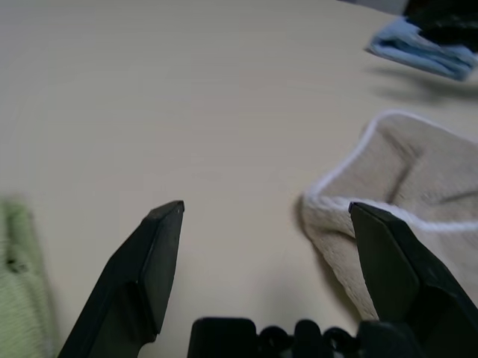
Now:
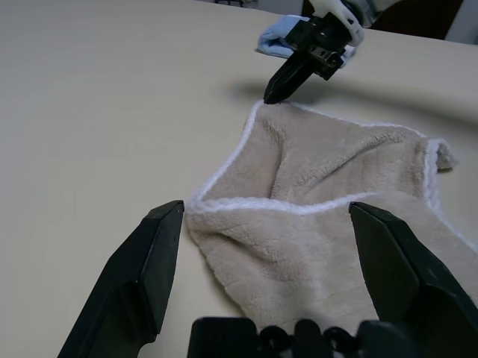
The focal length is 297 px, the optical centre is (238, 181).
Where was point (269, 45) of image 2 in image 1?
[382, 46]
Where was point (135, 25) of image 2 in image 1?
[242, 14]
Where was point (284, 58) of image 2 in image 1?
[398, 62]
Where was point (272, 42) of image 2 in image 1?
[386, 43]
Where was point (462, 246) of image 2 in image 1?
out of view
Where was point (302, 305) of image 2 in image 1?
hidden
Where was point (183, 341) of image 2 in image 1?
hidden
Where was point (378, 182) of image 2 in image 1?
out of view
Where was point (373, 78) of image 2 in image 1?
out of view
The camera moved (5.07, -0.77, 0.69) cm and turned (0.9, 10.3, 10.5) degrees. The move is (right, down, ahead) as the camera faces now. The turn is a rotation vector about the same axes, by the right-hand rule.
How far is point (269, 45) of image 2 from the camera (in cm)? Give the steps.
Same point in image 1: (382, 46)
Lens distortion: small
With the camera's turn undone = (382, 46) rotated by (-0.9, -10.3, -10.5) degrees = (296, 42)
Shift in x = 296 - 269 = 27 px
Pixels from centre = 296 - 238 = 58 px
Depth = (focal length * move right - pixels from centre * move ahead) / shift = (297 * 5.07 - 58 * 0.69) / 27 = (1505.79 - 40.02) / 27 = 1465.77 / 27 = 54.3 cm
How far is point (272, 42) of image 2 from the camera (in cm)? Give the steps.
Same point in image 1: (386, 43)
Lens distortion: small
With the camera's turn undone = (386, 43) rotated by (-0.9, -10.3, -10.5) degrees = (299, 39)
Shift in x = 299 - 272 = 27 px
Pixels from centre = 299 - 238 = 61 px
Depth = (focal length * move right - pixels from centre * move ahead) / shift = (297 * 5.07 - 61 * 0.69) / 27 = (1505.79 - 42.09) / 27 = 1463.7 / 27 = 54.2 cm
